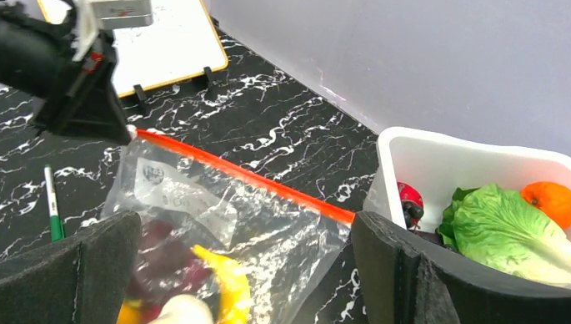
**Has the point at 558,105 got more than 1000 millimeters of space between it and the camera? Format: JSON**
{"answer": false}

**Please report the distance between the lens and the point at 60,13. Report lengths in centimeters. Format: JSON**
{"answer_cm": 59.8}

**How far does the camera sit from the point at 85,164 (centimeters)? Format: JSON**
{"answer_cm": 54.9}

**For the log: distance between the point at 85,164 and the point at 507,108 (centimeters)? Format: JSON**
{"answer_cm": 66.8}

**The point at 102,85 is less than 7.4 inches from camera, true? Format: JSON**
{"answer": false}

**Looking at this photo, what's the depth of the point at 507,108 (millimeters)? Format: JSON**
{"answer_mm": 585}

